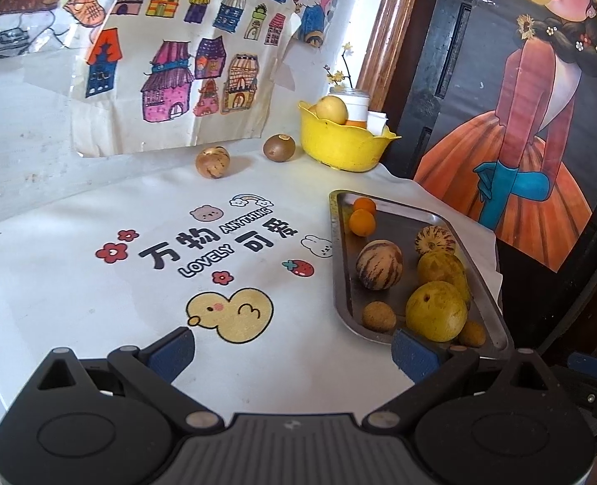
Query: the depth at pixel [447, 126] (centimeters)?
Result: 77.6 centimeters from the camera.
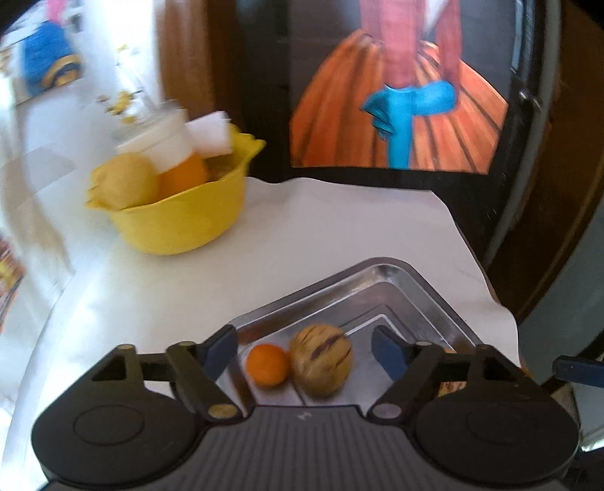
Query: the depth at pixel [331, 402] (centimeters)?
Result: 18.4 centimeters from the camera.
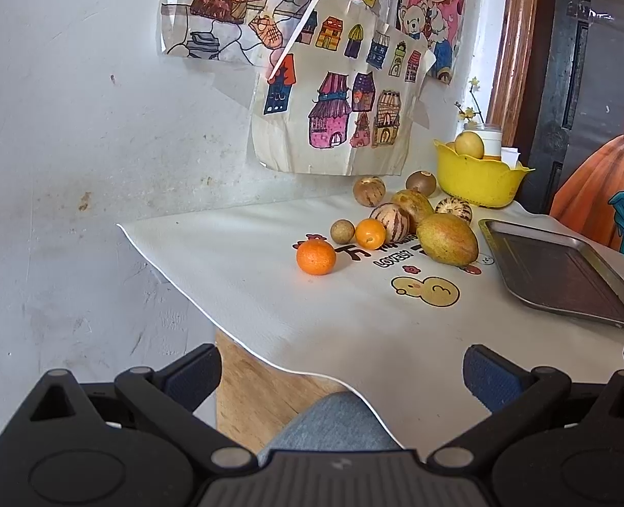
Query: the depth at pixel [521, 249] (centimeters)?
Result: 48.8 centimeters from the camera.
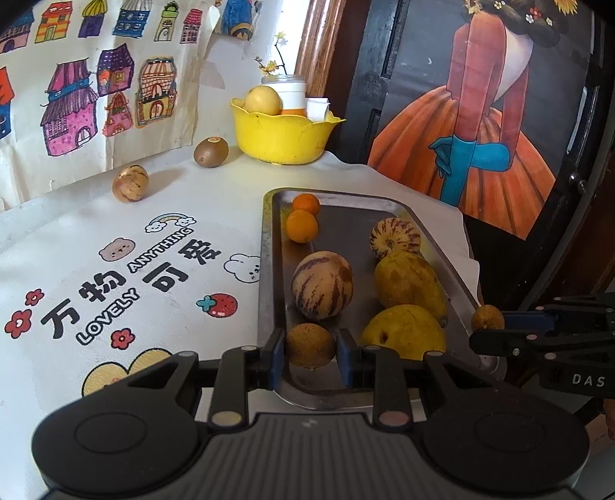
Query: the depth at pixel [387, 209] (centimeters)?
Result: 39.7 centimeters from the camera.
